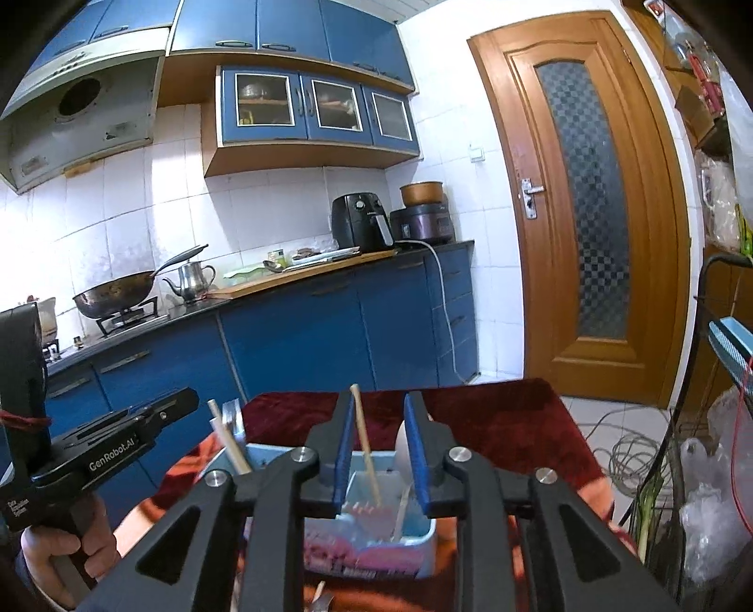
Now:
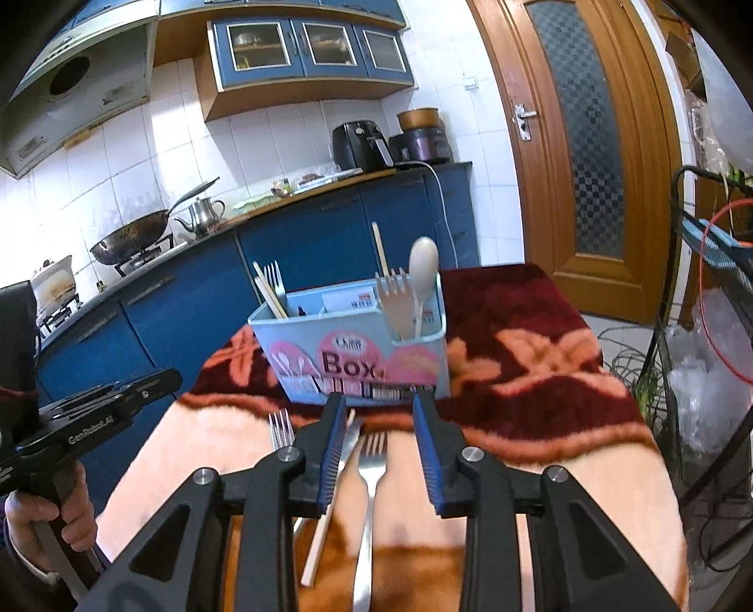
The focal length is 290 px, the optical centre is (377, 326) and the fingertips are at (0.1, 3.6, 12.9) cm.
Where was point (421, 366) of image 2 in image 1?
[401, 559]
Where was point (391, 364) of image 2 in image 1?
[365, 556]
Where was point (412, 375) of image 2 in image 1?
[390, 563]
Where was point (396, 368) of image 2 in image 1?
[371, 559]
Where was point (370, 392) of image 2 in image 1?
[341, 570]
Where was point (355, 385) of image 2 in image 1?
[324, 562]
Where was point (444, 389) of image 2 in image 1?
[428, 570]
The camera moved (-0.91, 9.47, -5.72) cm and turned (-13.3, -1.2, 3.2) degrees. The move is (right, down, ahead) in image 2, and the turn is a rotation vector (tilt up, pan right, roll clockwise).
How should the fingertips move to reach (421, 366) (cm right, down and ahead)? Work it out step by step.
Same point in image 1: (401, 559)
Lens distortion: too large to triangulate
Depth by eye ≈ 25.6 cm
Right of the camera = (x − centre x) × depth ÷ focal length = (421 − 377) × 25.6 ÷ 290 = 3.9 cm
Down from the camera = (y − centre y) × depth ÷ focal length = (366 − 326) × 25.6 ÷ 290 = 3.5 cm
Offset = (right, down, depth) − fingertips = (3.9, 3.5, 25.6) − (0.1, 3.6, 12.9) = (3.8, -0.1, 12.7) cm
If I closed now, would that point be between the fingertips? no
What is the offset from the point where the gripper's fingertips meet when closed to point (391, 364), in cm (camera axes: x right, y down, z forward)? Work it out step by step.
Same point in image 1: (365, 556)
Lens distortion: too large to triangulate
Depth by eye ≈ 25.8 cm
Right of the camera = (x − centre x) × depth ÷ focal length = (391 − 377) × 25.8 ÷ 290 = 1.2 cm
Down from the camera = (y − centre y) × depth ÷ focal length = (364 − 326) × 25.8 ÷ 290 = 3.4 cm
Offset = (right, down, depth) − fingertips = (1.2, 3.4, 25.8) − (0.1, 3.6, 12.9) = (1.1, -0.2, 12.9) cm
If I closed now, would that point be between the fingertips? no
